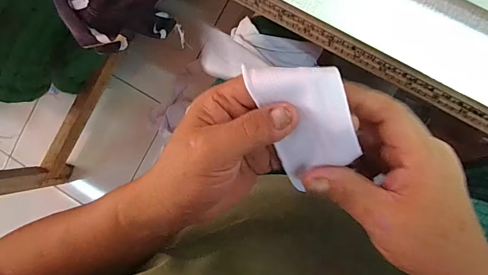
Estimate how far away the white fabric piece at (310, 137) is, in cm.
24.4
